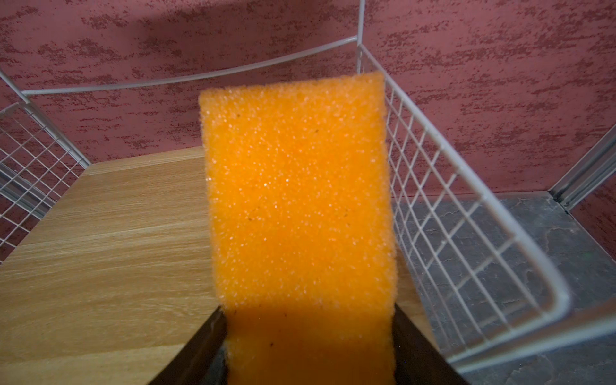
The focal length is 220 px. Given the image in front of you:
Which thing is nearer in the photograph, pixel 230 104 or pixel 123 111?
pixel 230 104

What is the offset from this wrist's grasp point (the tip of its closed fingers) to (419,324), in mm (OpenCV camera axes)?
(57, 12, 10)

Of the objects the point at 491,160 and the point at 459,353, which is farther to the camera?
the point at 491,160

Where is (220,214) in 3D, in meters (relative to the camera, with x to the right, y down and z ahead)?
(-0.031, 0.009, 0.081)

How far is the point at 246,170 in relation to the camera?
0.261ft

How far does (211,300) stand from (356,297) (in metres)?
0.091

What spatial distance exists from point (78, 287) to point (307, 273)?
16.8 centimetres

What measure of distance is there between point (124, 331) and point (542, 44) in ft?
1.650

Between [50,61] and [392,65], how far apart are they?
48.6 centimetres

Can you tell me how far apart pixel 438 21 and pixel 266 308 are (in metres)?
0.343

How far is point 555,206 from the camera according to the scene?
413 millimetres

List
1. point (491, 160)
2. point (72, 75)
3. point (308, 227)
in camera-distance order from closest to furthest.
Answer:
point (308, 227) < point (72, 75) < point (491, 160)

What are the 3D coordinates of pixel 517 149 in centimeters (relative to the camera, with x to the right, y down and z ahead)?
(38.8, -6.3, 39.2)

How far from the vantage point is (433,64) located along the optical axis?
295mm

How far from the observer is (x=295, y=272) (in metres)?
0.078

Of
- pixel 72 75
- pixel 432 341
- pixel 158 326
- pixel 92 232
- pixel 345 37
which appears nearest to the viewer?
pixel 432 341

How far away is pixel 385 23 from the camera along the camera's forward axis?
0.870ft

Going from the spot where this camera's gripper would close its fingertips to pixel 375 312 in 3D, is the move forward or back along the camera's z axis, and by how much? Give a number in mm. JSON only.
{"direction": "back", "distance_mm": 19}

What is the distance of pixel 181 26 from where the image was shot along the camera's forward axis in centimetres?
27.6

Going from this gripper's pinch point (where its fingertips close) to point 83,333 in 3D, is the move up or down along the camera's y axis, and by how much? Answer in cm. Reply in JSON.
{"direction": "down", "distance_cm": 2.8}

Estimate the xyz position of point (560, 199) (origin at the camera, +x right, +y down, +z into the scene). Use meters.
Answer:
(0.529, 0.024, 0.446)

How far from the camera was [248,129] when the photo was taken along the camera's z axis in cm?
8.0

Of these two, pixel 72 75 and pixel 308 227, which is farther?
pixel 72 75

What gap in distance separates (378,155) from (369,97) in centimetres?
1.9

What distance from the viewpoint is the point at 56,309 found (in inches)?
5.32

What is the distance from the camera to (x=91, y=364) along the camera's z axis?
4.44 inches

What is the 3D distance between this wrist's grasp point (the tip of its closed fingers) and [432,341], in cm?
6.2
